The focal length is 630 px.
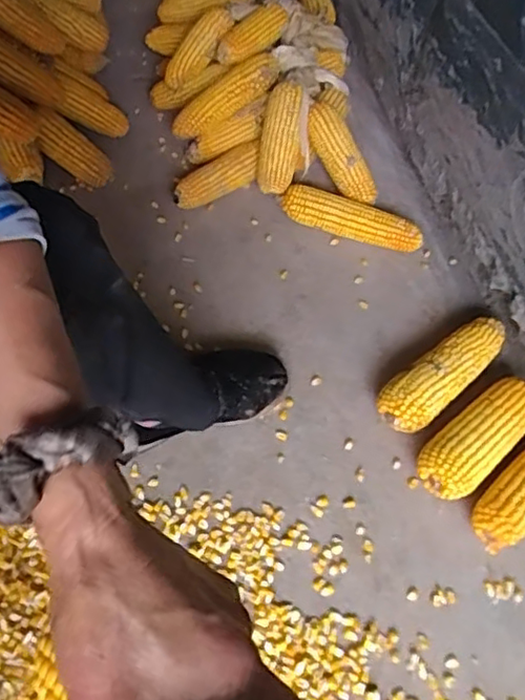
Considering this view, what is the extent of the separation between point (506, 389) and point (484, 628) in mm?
251

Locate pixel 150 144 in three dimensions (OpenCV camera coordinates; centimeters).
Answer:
(-18.7, -34.5, 100.2)

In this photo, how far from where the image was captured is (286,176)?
0.92m

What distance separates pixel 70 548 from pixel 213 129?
2.631ft

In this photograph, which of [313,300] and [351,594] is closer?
[351,594]

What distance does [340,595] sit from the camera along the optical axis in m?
0.71

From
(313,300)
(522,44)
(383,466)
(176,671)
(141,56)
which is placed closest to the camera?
(176,671)

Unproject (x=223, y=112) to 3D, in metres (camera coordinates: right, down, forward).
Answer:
(-0.061, -0.369, 0.926)

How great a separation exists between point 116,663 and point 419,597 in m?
0.54

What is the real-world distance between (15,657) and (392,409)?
458 millimetres

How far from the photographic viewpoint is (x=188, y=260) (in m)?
0.90

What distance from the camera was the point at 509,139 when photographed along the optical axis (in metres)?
0.72

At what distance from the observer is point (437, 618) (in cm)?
71.0

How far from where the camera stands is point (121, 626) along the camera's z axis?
0.837ft

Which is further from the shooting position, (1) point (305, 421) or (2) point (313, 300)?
(2) point (313, 300)

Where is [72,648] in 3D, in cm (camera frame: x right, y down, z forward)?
(-7.1, 10.9, 25.1)

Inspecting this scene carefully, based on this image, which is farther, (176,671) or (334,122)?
(334,122)

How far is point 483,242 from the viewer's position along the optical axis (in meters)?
0.82

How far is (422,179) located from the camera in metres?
0.99

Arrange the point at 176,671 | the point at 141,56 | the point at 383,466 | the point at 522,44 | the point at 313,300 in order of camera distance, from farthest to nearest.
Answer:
the point at 141,56, the point at 313,300, the point at 383,466, the point at 522,44, the point at 176,671

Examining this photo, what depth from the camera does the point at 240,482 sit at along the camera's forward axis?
0.76 metres

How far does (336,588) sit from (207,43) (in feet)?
2.55

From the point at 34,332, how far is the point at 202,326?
57.3 cm
